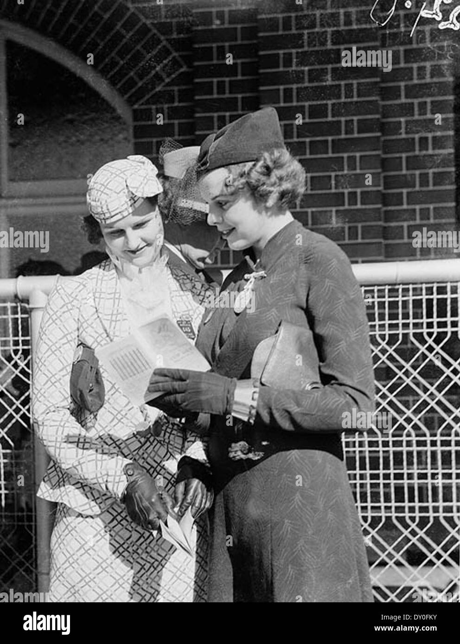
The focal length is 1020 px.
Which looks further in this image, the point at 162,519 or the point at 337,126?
the point at 337,126

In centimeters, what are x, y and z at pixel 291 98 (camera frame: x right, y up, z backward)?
(27, 97, -441)

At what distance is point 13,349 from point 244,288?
4.27 feet

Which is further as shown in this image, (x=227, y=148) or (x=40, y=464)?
(x=40, y=464)

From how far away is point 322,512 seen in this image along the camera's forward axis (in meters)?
2.81

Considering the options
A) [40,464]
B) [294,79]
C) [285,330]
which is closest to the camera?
[285,330]

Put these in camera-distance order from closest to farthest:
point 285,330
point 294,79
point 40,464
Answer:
point 285,330
point 40,464
point 294,79

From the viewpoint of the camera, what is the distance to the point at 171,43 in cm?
444

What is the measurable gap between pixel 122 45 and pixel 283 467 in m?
2.32

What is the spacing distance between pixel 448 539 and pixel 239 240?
143cm

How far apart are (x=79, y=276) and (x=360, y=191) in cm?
165

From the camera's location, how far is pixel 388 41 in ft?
14.1

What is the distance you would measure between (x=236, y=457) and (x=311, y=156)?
1972 mm

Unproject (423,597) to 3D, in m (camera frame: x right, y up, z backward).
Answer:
(0.69, -0.99, -3.65)

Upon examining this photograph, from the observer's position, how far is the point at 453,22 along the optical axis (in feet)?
13.3

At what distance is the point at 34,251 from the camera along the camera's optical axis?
475 centimetres

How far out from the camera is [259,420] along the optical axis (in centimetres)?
274

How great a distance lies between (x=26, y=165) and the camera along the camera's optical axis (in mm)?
4660

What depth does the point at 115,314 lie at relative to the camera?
317 cm

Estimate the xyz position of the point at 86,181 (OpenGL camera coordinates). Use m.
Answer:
(-0.67, 0.66, -4.78)

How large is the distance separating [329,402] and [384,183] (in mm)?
2038

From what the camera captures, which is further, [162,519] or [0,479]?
[0,479]

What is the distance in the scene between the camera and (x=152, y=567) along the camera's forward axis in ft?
10.3
